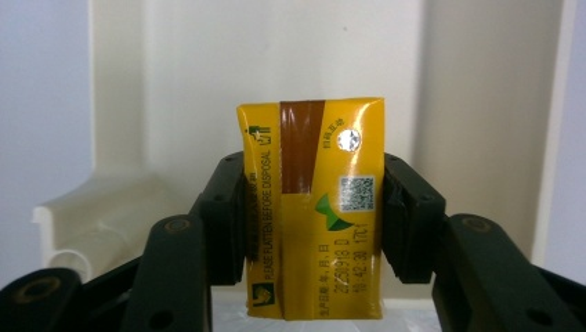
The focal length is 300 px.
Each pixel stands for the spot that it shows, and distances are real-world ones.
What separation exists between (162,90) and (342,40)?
0.377ft

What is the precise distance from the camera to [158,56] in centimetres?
18.5

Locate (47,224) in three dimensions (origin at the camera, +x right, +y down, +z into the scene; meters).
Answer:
(-0.093, 0.022, 0.113)

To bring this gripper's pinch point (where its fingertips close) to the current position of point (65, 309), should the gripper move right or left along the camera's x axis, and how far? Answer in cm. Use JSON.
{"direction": "left", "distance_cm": 4.7}

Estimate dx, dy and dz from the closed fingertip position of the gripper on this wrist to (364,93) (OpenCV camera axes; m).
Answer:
(0.035, -0.051, 0.072)

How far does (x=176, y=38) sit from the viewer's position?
18.4cm

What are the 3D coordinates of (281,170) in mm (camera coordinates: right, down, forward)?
(-3, 1, 76)

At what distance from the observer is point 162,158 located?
0.188m

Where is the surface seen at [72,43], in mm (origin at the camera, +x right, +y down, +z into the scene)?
(-138, -76, 186)

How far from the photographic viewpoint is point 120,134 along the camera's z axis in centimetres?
17.8

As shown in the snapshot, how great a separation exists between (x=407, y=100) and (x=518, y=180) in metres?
0.086

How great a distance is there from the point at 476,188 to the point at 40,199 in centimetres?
27.8

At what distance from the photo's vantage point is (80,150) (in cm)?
19.2

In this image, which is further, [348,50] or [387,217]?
[348,50]

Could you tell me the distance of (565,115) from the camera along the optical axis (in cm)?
18.6

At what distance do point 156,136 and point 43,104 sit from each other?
7.6 cm

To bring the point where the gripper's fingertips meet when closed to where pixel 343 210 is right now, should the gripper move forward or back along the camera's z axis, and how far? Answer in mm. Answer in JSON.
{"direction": "back", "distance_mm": 34}

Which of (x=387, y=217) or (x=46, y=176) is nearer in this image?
(x=387, y=217)

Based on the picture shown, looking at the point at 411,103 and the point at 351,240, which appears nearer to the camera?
the point at 351,240

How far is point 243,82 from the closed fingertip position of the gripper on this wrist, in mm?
101

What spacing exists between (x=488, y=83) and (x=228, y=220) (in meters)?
0.181

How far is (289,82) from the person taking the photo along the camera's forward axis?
0.185m

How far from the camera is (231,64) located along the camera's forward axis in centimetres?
18.5

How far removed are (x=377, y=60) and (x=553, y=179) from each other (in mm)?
134

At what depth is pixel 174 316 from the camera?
45 mm
